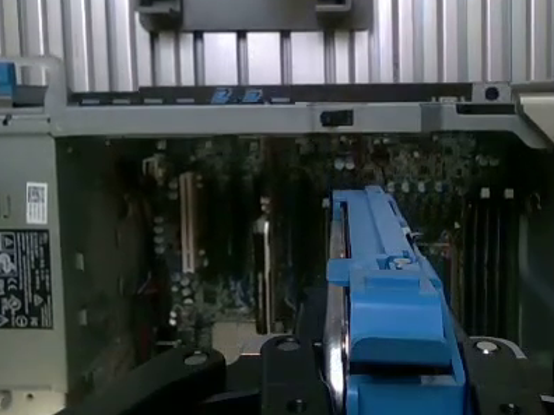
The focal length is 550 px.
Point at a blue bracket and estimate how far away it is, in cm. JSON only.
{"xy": [405, 400], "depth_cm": 9.2}
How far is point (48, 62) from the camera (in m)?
0.36
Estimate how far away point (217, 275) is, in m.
0.49
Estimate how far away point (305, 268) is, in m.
0.49
